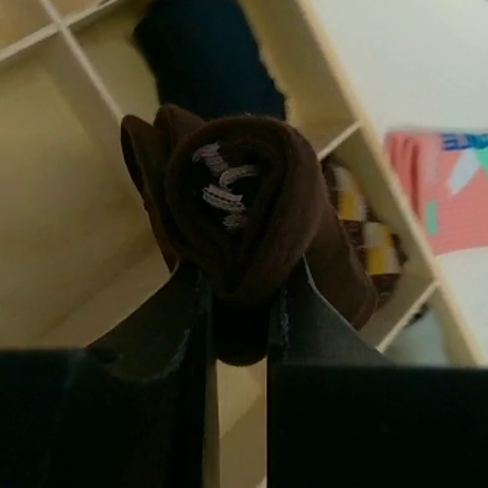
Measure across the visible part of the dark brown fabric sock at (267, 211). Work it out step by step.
True span ≈ 3.8 cm
Endpoints: (165, 256), (324, 186)
Span in the image = √((324 − 165)² + (256 − 186)²) = 174 px
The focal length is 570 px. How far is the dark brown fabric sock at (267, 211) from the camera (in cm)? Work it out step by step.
Depth = focal length × true span / span in the image = 570 × 3.8 / 174 = 12.4 cm
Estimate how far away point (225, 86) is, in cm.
26.6
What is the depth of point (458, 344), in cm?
34.7
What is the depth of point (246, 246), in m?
0.116
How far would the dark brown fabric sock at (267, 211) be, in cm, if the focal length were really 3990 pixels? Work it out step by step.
Depth = focal length × true span / span in the image = 3990 × 3.8 / 174 = 87.1 cm
